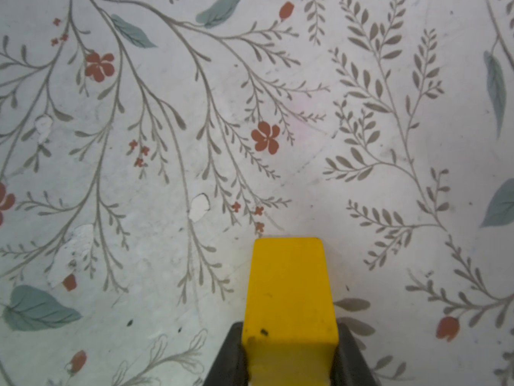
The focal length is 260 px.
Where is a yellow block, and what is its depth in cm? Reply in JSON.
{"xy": [291, 333], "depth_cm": 7.7}
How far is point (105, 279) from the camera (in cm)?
11.0
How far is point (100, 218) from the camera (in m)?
0.115
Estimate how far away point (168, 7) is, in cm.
13.2
